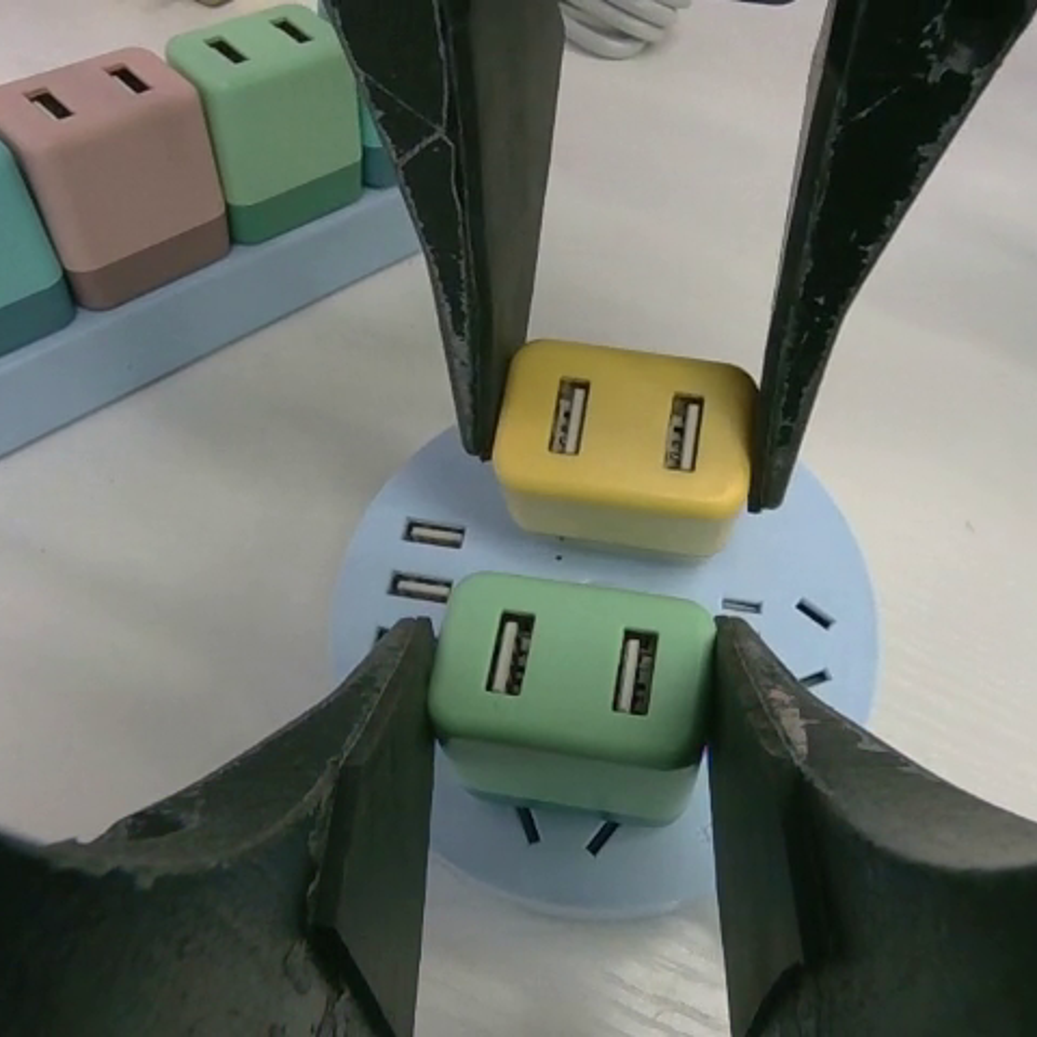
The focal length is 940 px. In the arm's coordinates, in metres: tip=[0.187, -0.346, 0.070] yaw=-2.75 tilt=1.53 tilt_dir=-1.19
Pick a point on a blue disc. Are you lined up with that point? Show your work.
Blue disc: at (787, 573)
Spot straight below the gripper: (541, 786)
Offset right in the picture ≈ 0.047 m
Offset up in the picture ≈ 0.032 m
Picture right, in the arm's axes = (cos(yaw), sin(yaw)) = (cos(-2.75), sin(-2.75)) = (-0.924, -0.382)
Picture up, in the arm's axes = (-sin(yaw), cos(yaw)) = (0.382, -0.924)
Move = offset right × picture right + offset up × picture up = 0.047 × (-0.924, -0.382) + 0.032 × (0.382, -0.924) = (-0.031, -0.048) m
Target = tip + move = (0.187, -0.346) + (-0.031, -0.048) = (0.156, -0.394) m
Distance to move = √((-0.031)² + (-0.048)²) = 0.057 m
Lined up (within 0.02 m)? 0.057 ≥ 0.02, so no
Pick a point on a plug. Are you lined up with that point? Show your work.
Plug: at (623, 459)
Spot straight below the gripper: (541, 786)
Offset right in the picture ≈ 0.004 m
Offset up in the picture ≈ 0.018 m
Picture right, in the arm's axes = (cos(yaw), sin(yaw)) = (cos(-2.75), sin(-2.75)) = (-0.924, -0.382)
Picture up, in the arm's axes = (-sin(yaw), cos(yaw)) = (0.382, -0.924)
Move = offset right × picture right + offset up × picture up = 0.004 × (-0.924, -0.382) + 0.018 × (0.382, -0.924) = (0.003, -0.018) m
Target = tip + move = (0.187, -0.346) + (0.003, -0.018) = (0.190, -0.364) m
Distance to move = √(0.003² + (-0.018)²) = 0.018 m
Lined up (within 0.02 m)? 0.018 < 0.02, so yes
